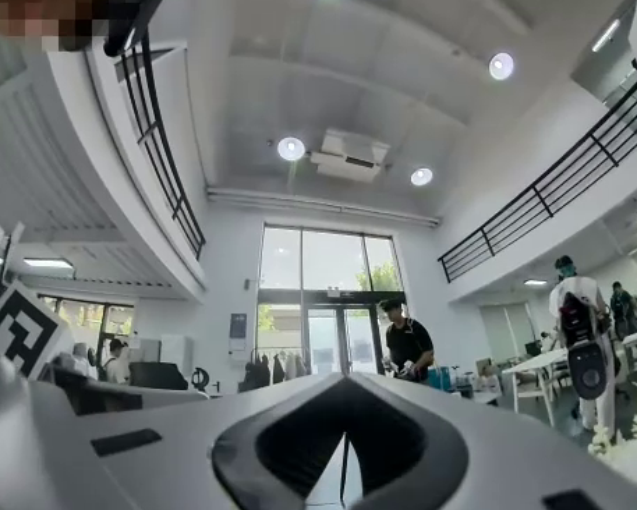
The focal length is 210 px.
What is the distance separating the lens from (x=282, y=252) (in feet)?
16.34

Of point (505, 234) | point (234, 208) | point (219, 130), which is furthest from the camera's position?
point (234, 208)

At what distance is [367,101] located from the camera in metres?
3.96

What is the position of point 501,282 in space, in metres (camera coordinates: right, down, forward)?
(4.053, 0.550, 3.635)

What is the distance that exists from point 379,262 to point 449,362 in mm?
3045

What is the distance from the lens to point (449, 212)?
5090 millimetres

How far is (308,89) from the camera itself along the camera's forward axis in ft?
12.48

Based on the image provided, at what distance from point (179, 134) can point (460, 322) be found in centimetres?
713.9

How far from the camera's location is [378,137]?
4.68 metres

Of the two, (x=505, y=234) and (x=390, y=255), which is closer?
(x=505, y=234)

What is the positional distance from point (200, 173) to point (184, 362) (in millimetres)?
3633

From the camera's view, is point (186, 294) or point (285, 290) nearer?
point (186, 294)

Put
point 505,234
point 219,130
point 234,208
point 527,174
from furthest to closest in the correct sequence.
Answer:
1. point 234,208
2. point 219,130
3. point 505,234
4. point 527,174

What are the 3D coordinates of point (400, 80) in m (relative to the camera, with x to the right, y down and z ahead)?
(1.589, -3.721, 3.527)

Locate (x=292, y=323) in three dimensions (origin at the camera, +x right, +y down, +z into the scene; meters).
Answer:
(-0.558, 1.398, 4.152)

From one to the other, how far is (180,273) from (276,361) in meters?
2.14

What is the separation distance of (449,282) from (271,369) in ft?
15.66

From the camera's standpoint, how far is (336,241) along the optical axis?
5.52m

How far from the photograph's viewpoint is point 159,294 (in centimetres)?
363.9

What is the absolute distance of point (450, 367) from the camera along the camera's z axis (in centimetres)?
355.8

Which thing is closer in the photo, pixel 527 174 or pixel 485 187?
pixel 527 174

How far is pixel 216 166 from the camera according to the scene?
4431mm

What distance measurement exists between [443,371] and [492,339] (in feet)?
10.17
